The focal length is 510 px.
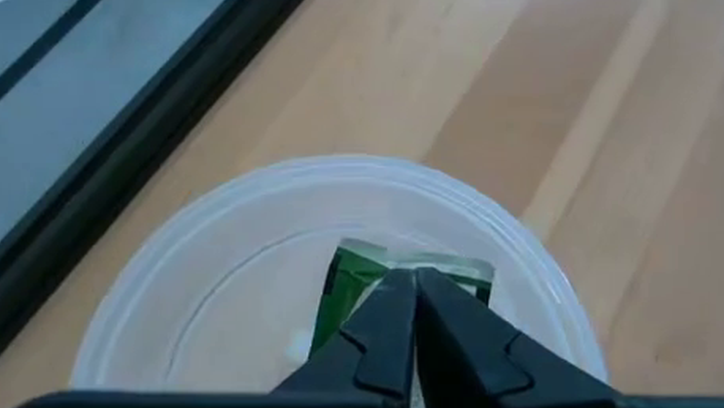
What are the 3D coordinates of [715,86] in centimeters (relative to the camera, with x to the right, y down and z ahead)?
(14.9, -5.0, 21.3)

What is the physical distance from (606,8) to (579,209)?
0.107 metres

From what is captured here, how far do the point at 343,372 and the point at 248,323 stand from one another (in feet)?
0.312

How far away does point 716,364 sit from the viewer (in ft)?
0.548

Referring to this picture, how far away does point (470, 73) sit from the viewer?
0.756 feet

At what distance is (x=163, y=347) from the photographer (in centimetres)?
12.1

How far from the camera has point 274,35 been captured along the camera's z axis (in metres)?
0.253

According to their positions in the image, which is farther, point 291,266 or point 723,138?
point 723,138

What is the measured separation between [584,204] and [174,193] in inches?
6.61

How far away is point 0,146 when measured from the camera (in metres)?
1.358

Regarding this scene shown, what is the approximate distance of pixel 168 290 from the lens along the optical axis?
0.117m

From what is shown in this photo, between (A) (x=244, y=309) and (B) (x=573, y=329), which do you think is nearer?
(B) (x=573, y=329)

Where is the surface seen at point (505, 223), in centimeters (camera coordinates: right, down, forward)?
(3.1, 0.4, 11.0)

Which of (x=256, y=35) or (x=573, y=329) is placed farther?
(x=256, y=35)

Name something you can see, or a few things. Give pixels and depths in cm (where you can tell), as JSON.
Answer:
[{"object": "clear cup", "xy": [329, 193]}, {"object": "green packet", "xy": [365, 268], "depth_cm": 11.8}]

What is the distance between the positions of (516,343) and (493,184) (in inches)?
5.51

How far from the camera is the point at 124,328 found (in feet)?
0.358

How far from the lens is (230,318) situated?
145 mm
